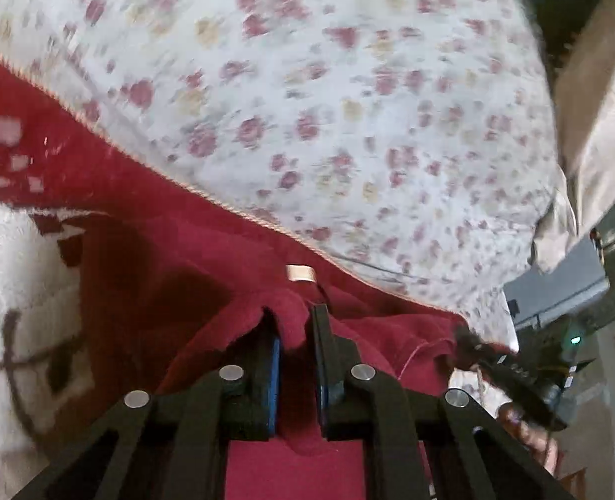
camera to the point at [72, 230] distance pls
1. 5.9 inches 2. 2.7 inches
1.
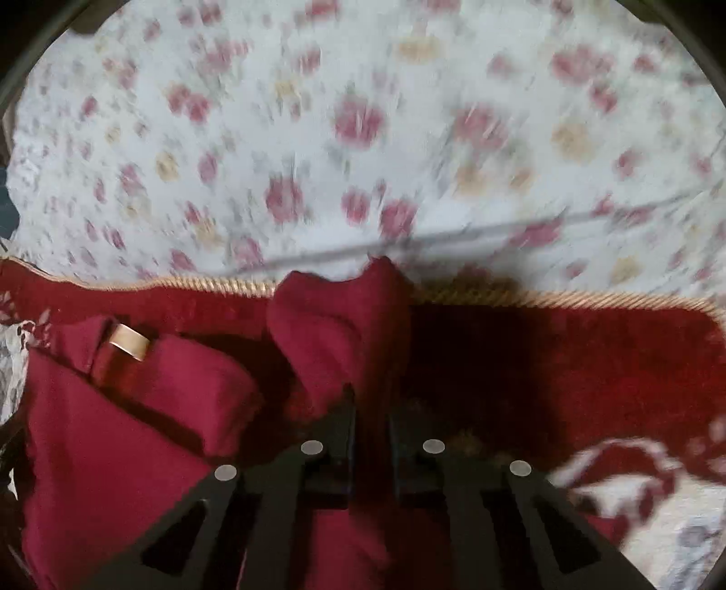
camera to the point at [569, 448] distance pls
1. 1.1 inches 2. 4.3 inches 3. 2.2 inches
2.
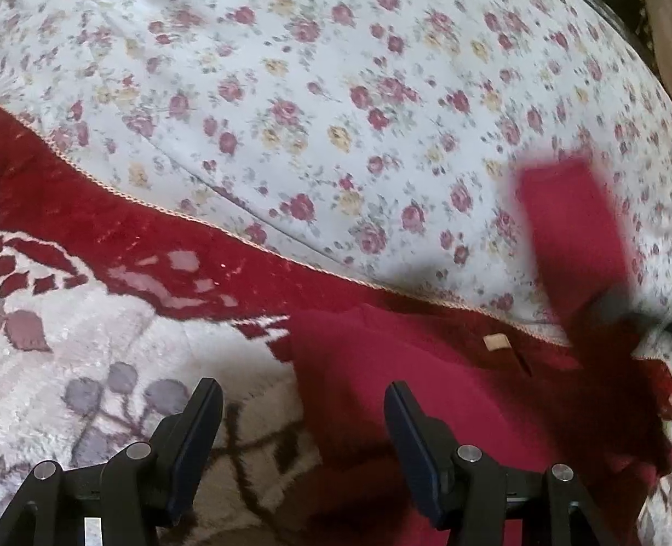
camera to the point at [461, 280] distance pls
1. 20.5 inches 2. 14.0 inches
2.
